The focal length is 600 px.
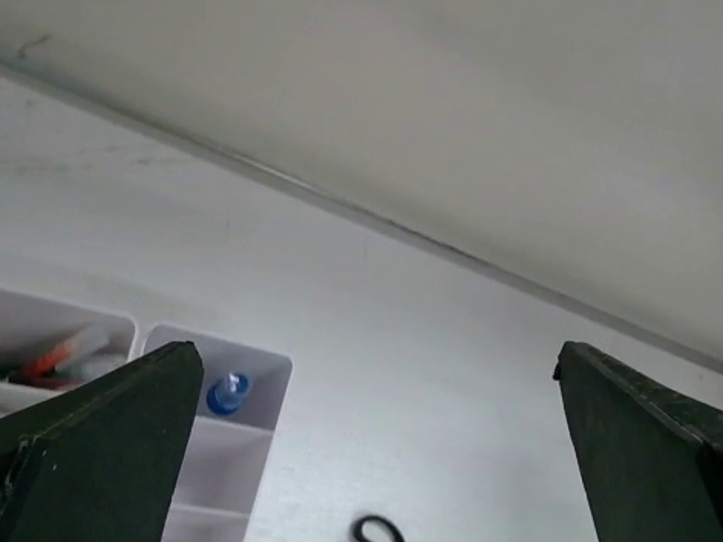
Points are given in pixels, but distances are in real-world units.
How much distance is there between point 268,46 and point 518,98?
22.4 centimetres

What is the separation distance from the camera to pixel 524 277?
75.0 cm

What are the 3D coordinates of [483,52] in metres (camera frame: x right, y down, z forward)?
(0.102, -0.182, 0.500)

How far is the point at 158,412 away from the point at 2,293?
0.268 metres

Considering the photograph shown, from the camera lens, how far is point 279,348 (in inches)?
21.69

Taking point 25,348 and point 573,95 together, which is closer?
point 25,348

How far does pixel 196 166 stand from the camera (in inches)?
23.59

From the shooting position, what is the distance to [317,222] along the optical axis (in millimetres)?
635

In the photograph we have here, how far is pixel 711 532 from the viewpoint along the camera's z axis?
0.074 metres

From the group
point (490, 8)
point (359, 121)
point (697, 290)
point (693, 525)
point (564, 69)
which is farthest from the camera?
point (697, 290)

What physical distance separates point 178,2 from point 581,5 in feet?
1.057

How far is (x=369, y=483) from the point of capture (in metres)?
0.530

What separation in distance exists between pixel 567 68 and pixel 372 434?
1.201 ft

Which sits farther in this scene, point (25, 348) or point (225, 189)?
point (225, 189)

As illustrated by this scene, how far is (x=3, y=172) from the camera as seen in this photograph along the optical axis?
1.673 feet

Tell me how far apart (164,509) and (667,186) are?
602mm

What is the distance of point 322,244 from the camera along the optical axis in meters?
0.625

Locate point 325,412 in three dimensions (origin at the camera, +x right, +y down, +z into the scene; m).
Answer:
(-0.032, 0.128, 0.542)

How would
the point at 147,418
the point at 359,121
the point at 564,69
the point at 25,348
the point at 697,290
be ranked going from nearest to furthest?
1. the point at 147,418
2. the point at 25,348
3. the point at 564,69
4. the point at 359,121
5. the point at 697,290

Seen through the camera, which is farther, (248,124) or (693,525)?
(248,124)

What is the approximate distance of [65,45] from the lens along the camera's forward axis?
22.00 inches

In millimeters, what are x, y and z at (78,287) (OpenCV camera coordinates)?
(-226, 13, 495)

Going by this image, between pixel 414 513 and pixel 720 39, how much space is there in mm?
474
